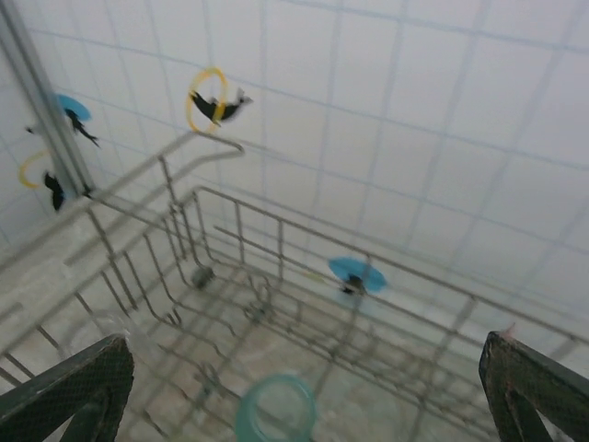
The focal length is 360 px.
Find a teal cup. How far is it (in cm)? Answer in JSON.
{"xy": [277, 409], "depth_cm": 28.8}
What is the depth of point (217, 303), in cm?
51.6
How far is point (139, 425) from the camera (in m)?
0.401
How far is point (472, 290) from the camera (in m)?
0.455
